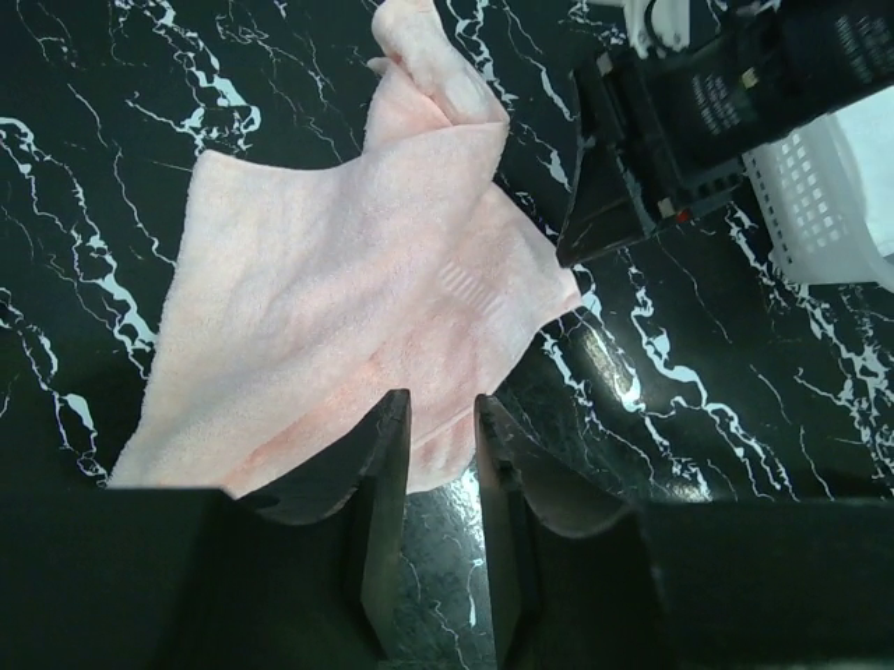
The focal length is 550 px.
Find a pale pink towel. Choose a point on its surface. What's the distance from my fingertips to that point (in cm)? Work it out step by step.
Where the fingertips would meet: at (442, 410), depth ≈ 14.9 cm
Pale pink towel: at (386, 271), depth ≈ 34.0 cm
Forward = object depth − fingertip depth = 34.0 − 14.9 = 19.1 cm
Right of the fingertips ≈ -3.7 cm
Down from the fingertips ≈ -6.2 cm
Total distance = √(forward² + right² + down²) = √(19.1² + (-3.7)² + (-6.2)²) = 20.4 cm
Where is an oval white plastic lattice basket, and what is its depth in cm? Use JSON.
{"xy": [805, 175], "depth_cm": 37.5}
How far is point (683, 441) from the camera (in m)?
0.40
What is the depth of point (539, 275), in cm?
38.1
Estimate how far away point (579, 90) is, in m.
0.29
